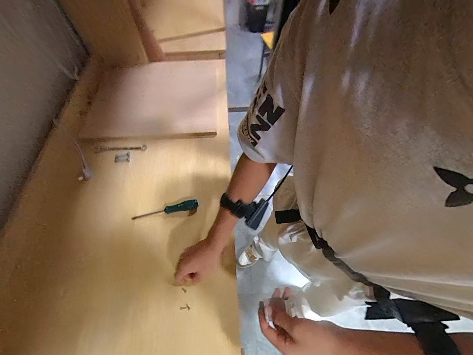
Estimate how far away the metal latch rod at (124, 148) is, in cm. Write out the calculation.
Edges: (95, 150), (147, 147)
Physical span ≈ 18.3 cm
Span in the image = sqrt((147 - 95)^2 + (150 - 147)^2) = 52 px
Focal length ≈ 210 px
Depth = focal length * physical span / span in the image = 210 * 18.3 / 52 = 73.9 cm
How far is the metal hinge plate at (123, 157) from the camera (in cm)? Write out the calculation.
Edges: (114, 157), (130, 156)
Physical span ≈ 5.5 cm
Span in the image = sqrt((130 - 114)^2 + (157 - 156)^2) = 16 px
Depth = focal length * physical span / span in the image = 210 * 5.5 / 16 = 72.2 cm
